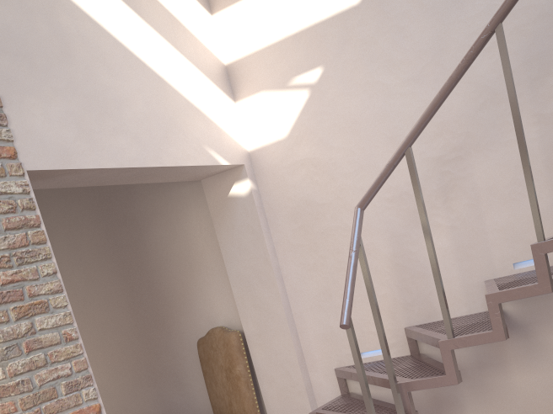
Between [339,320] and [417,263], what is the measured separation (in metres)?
0.70

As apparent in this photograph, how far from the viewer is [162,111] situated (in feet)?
15.9

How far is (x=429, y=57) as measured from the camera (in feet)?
15.6

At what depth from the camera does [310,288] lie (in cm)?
529

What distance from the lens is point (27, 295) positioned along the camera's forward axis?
3.64m

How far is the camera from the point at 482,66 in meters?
4.59

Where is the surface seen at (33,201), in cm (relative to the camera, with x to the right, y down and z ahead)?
(-114, -1, 385)

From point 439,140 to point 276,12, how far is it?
134 cm

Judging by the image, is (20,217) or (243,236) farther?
(243,236)

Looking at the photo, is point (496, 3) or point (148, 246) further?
point (148, 246)

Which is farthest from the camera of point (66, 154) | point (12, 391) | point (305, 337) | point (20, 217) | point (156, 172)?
point (305, 337)

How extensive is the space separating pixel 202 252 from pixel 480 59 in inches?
92.5

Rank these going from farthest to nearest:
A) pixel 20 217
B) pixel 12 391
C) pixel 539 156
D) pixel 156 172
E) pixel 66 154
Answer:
pixel 156 172 > pixel 539 156 > pixel 66 154 > pixel 20 217 > pixel 12 391

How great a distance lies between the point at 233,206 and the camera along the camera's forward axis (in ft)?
17.9

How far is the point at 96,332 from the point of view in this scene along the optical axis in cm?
643

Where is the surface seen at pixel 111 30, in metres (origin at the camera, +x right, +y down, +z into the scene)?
(-0.89, -0.92, 4.69)

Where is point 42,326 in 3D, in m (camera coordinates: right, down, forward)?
(-1.09, 0.55, 3.65)

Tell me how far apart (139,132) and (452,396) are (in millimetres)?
2460

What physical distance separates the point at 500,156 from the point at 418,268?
83 cm

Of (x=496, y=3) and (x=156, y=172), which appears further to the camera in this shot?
(x=156, y=172)

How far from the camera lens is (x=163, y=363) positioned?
19.9 feet

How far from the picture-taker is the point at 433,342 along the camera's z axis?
4.06m

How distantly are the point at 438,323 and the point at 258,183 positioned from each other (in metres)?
1.60
